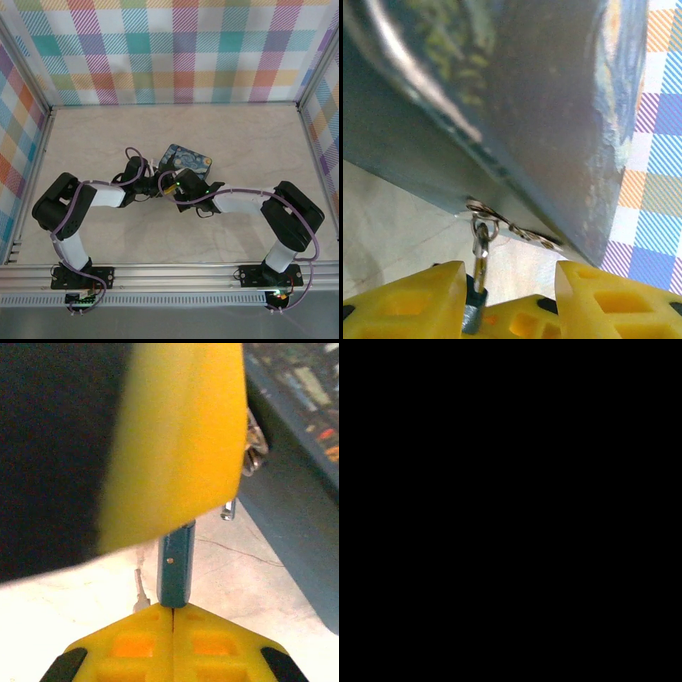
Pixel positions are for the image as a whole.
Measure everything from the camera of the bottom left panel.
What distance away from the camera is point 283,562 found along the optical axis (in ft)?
0.365

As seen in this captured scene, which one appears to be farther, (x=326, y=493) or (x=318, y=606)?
(x=318, y=606)

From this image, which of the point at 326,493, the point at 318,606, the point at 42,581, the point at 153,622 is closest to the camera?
the point at 326,493

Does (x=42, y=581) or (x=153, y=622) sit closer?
(x=153, y=622)

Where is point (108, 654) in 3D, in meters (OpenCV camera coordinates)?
(-0.014, 0.033, 0.064)

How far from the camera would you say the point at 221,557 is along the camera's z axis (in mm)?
119

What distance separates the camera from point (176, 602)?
0.270ft

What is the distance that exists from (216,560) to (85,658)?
2.80 inches

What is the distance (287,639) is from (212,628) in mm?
58

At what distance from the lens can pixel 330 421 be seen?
0.049 m

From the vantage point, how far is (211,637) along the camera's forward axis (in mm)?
72

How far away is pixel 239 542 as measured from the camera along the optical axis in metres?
0.119

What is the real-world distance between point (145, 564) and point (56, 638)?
51 mm

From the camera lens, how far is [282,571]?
116 millimetres

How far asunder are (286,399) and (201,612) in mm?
60

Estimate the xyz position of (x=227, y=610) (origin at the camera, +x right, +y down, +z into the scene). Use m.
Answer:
(0.024, 0.041, 0.116)

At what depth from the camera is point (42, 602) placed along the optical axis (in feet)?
0.407

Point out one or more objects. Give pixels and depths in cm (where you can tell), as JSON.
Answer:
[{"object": "padlock", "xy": [176, 563], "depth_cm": 8.1}, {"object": "key", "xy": [142, 604]}]
